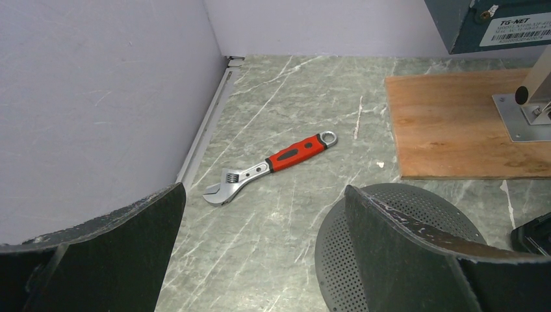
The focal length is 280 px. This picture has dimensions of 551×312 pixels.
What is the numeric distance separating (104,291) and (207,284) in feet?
1.209

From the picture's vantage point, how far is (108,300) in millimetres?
82

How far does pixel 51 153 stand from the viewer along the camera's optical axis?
0.329m

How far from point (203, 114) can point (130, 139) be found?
0.222 meters

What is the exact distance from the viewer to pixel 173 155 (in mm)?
551

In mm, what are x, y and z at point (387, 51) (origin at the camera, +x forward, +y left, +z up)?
(591, -239, 225)

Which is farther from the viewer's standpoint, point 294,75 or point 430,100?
point 294,75

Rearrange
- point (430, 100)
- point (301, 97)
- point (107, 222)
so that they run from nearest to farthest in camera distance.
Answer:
point (107, 222) → point (430, 100) → point (301, 97)

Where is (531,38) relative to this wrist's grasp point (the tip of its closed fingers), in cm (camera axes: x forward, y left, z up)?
(4.0, -18.1, 9.8)

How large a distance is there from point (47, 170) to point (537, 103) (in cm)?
66.4

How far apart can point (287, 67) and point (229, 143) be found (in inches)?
8.97

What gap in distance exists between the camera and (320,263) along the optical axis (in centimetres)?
34.0

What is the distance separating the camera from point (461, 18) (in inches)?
7.10

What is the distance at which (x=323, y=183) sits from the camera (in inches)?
18.41

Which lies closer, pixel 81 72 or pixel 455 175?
pixel 81 72

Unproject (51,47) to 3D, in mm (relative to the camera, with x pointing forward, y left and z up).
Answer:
(316, 255, 126)

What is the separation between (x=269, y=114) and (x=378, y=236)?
0.484 metres

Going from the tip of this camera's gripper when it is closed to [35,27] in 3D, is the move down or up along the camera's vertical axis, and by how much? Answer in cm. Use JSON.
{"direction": "up", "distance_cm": 15.8}

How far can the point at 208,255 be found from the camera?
0.436m

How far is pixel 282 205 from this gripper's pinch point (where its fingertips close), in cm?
31.6

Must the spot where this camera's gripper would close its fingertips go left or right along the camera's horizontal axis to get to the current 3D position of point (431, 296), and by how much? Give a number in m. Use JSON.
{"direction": "right", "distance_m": 0.044}

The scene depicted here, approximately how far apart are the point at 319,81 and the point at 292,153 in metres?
0.194

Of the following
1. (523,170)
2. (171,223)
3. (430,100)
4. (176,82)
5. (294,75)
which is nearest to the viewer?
(171,223)

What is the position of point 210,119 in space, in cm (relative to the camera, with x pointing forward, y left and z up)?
(62.1, 14.1, 8.5)

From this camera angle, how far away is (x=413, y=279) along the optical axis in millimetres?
75

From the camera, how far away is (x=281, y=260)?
0.414m
